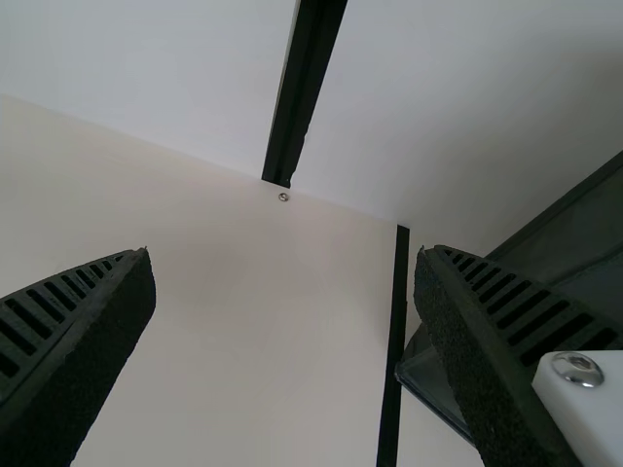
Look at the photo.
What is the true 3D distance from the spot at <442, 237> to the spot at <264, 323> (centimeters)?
28.1 centimeters.
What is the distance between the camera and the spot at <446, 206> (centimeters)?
48.7 centimeters.
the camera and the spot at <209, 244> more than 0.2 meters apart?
Yes.
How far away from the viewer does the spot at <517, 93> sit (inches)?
14.3 inches.
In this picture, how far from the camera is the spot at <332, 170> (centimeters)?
48.0 centimeters.
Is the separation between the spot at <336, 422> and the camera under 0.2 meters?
No.
